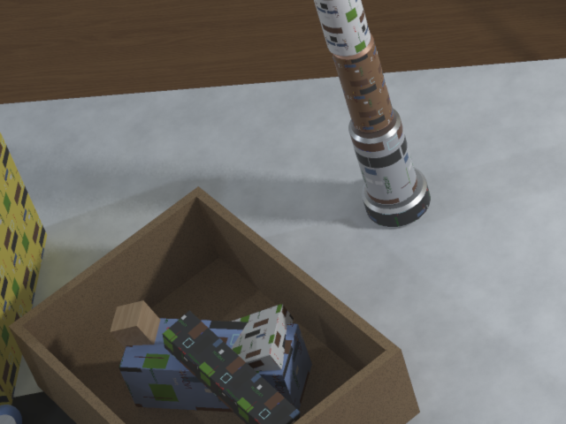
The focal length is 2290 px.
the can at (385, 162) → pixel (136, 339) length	0.38 m
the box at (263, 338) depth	2.72 m
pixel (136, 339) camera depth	2.77 m
